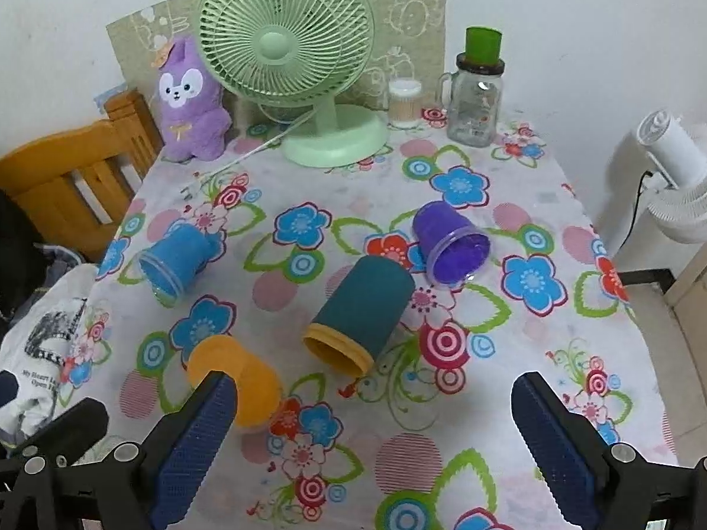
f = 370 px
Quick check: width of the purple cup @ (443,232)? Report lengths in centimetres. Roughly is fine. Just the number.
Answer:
9
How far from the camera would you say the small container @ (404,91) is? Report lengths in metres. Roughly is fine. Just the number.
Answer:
0.53
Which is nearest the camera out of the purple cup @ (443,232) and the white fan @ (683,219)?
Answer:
purple cup
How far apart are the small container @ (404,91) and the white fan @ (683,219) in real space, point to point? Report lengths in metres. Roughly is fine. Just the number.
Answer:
0.60
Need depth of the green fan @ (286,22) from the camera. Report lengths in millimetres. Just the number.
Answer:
312
